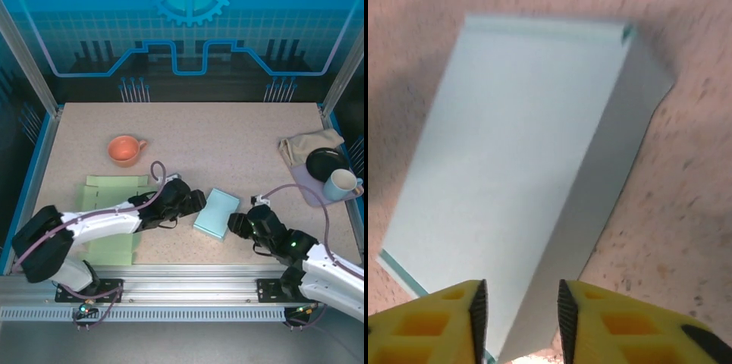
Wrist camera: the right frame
1. How far is the fingertip position from the box @ x=517, y=167? Measure in m. A rough figure will do.
Roughly 0.06 m
